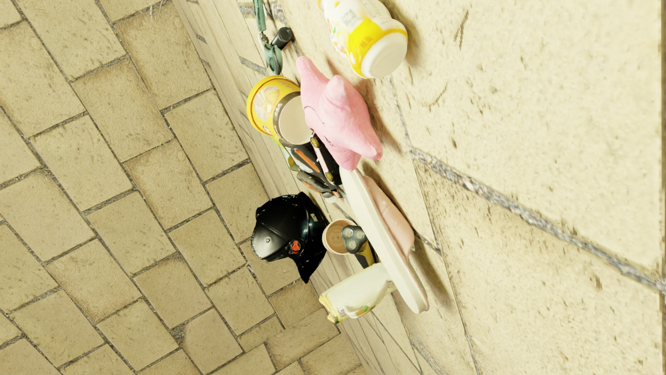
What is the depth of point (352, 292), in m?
0.939
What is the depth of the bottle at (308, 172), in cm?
103.4
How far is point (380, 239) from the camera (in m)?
0.745
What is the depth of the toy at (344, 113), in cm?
67.5
